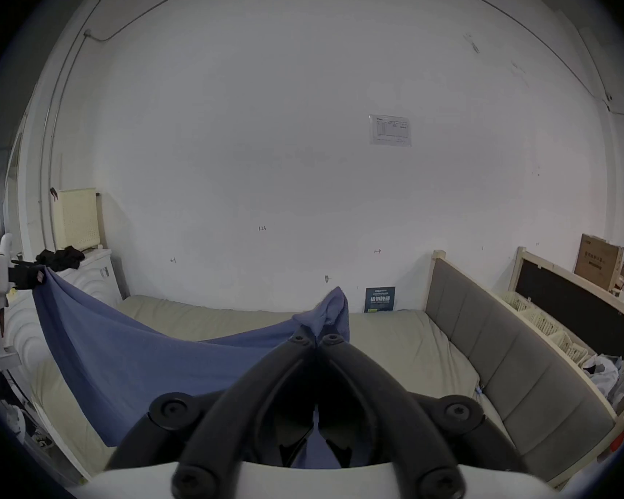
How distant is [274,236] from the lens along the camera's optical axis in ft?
3.543

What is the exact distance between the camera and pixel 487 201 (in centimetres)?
94.1

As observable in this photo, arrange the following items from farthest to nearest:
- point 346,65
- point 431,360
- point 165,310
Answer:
1. point 165,310
2. point 346,65
3. point 431,360

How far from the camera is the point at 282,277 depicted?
1139 mm

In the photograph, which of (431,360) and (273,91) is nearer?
(431,360)

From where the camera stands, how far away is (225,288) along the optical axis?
1179 millimetres

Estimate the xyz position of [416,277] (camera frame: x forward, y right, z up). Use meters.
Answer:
(1.100, 0.607, -0.170)

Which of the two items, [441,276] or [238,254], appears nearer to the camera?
[441,276]

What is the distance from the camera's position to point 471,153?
0.870 m

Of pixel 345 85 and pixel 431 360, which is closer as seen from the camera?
pixel 431 360

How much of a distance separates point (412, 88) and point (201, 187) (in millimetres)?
1300

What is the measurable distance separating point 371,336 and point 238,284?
0.792 metres

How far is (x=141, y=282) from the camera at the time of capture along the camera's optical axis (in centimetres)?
123.2

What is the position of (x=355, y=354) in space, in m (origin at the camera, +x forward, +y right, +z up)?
(0.080, 0.018, -0.045)

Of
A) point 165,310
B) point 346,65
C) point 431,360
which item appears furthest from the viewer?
point 165,310

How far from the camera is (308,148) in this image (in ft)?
3.098

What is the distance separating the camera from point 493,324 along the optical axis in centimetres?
48.7

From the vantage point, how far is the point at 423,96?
0.804 meters

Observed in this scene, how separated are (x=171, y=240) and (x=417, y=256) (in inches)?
58.91

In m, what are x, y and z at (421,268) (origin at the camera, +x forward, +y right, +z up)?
(1.083, 0.629, -0.118)

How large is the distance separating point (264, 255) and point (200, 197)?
1.633 feet

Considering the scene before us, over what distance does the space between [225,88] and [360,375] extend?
1.330 meters

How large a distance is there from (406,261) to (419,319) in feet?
1.079
